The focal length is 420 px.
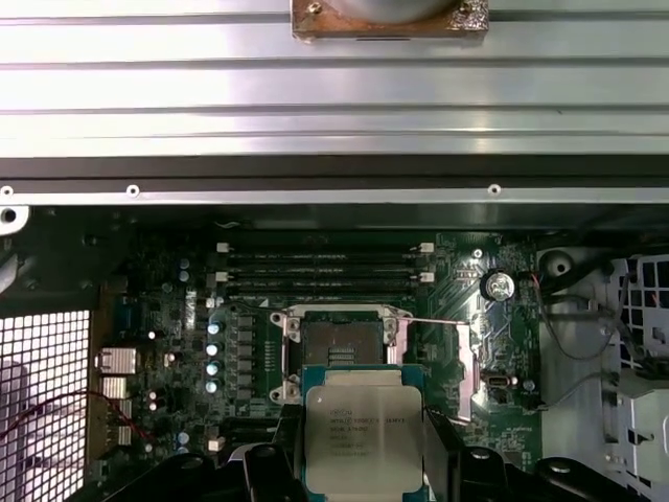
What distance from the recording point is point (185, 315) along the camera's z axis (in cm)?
30.3

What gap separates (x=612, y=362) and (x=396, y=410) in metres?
0.245

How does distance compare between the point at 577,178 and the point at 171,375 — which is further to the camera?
the point at 171,375

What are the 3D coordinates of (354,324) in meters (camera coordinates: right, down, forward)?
(0.015, 0.049, 0.298)

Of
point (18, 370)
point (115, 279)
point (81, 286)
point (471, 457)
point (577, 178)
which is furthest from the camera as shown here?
point (115, 279)

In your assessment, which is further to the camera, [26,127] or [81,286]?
[26,127]

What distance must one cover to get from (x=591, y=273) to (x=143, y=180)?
0.318 meters

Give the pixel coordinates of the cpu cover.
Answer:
(462, 368)

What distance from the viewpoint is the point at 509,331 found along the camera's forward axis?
299mm

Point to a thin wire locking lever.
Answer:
(423, 320)

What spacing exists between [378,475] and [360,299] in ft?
0.524

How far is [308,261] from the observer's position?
0.303m

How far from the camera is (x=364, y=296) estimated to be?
30.1 centimetres

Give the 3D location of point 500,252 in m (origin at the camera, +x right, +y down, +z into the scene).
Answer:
(0.122, -0.003, 0.303)

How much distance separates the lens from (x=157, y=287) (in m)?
0.306

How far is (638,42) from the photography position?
1.079ft

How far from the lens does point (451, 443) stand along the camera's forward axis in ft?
0.385

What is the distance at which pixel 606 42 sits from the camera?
0.330m

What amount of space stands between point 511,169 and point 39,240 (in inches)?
7.99
